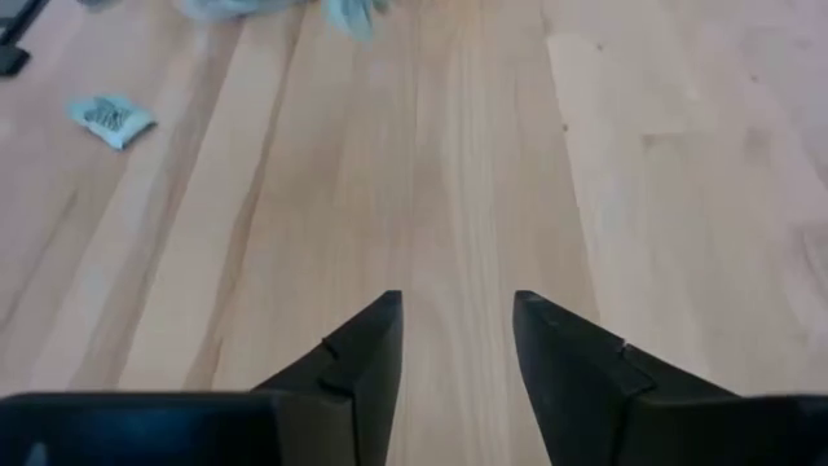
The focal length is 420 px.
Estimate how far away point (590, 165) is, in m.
0.25
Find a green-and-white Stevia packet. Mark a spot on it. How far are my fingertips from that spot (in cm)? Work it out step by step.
Where the fingertips would meet: pixel (456, 307), depth ≈ 10.9 cm
Green-and-white Stevia packet: pixel (108, 114), depth ≈ 28.5 cm
Ahead = object depth - fingertip depth = 28.5 - 10.9 = 17.6 cm
Right of the fingertips ≈ -22.3 cm
Down from the fingertips ≈ -10.2 cm
Total distance = √(ahead² + right² + down²) = √(17.6² + (-22.3)² + (-10.2)²) = 30.2 cm
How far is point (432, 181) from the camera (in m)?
0.25
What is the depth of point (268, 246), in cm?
23.2
